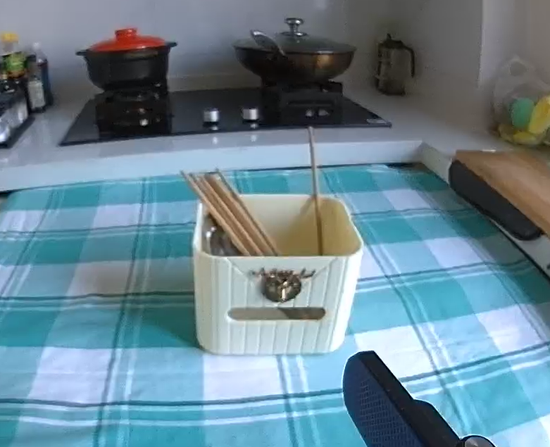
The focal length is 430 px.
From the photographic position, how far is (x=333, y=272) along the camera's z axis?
40.5 centimetres

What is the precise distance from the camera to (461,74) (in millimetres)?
1069

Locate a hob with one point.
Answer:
(227, 112)

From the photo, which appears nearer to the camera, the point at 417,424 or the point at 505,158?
the point at 417,424

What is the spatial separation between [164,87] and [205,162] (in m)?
0.343

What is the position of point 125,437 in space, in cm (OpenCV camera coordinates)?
(-12.6, 19.5, 34.2)

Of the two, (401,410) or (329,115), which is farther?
(329,115)

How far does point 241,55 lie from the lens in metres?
1.047

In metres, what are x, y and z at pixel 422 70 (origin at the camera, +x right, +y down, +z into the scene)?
(0.479, -0.463, 1.248)

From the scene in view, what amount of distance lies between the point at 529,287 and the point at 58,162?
85.8 cm

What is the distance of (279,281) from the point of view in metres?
0.400

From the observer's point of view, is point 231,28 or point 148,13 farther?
point 231,28

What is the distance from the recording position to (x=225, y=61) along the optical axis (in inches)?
51.69

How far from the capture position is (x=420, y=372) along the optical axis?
1.446 ft

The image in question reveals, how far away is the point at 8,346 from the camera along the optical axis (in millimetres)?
414

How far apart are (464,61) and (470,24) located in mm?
104

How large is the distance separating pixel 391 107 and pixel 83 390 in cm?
108.2

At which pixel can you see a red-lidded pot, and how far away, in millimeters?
[127, 55], 919 millimeters

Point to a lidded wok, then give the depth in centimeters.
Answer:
[296, 55], 95.9 centimeters

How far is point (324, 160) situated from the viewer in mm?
898
